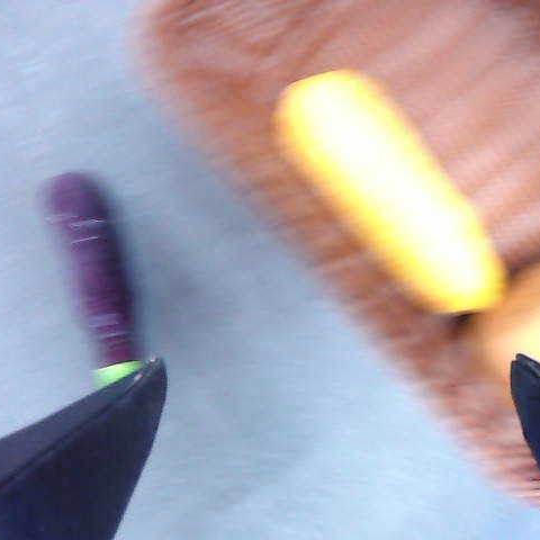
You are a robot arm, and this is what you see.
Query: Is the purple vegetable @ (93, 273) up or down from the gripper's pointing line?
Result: down
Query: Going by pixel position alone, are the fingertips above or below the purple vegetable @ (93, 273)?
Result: below
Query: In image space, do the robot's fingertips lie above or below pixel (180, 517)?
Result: above
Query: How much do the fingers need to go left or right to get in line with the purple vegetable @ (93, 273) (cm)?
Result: left by 16.1
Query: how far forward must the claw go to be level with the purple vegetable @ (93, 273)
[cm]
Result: 20.0
